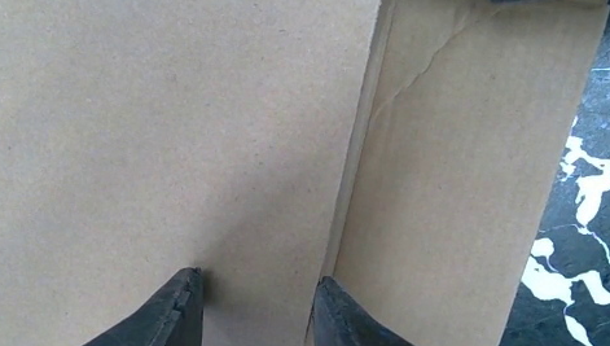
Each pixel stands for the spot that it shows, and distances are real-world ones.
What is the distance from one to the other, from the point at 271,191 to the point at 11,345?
0.091 metres

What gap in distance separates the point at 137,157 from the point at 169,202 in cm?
1.4

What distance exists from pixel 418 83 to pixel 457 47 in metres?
0.016

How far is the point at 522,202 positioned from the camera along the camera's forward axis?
0.188 meters

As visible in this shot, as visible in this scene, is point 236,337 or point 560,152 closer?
point 236,337

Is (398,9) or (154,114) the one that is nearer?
(154,114)

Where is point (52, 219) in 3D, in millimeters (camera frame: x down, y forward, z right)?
(12, 144, -67)

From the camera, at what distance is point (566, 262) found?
193 mm

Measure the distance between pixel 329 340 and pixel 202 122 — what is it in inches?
2.38

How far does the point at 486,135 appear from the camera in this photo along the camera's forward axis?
184mm

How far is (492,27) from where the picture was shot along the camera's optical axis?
17.8 cm

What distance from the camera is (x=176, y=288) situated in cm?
12.5

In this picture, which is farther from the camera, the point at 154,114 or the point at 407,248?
the point at 407,248

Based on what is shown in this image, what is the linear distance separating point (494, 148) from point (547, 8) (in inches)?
1.72

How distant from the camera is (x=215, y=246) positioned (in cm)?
14.0

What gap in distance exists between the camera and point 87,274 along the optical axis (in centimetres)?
14.6

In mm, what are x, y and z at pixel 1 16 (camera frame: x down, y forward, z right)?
(-39, 137, -76)

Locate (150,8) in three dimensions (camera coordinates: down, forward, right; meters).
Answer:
(-0.038, 0.132, -0.036)

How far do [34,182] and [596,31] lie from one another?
0.168m

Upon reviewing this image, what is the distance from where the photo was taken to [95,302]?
0.483ft

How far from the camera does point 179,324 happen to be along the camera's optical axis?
0.102m
